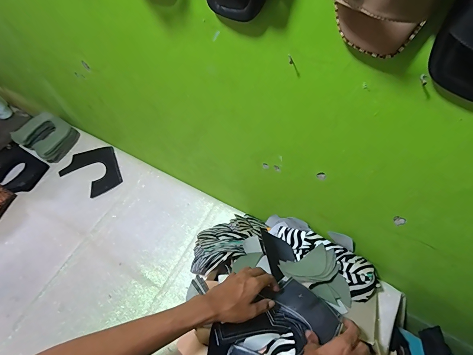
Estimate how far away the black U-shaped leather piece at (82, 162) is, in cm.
88.7
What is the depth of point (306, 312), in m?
0.535
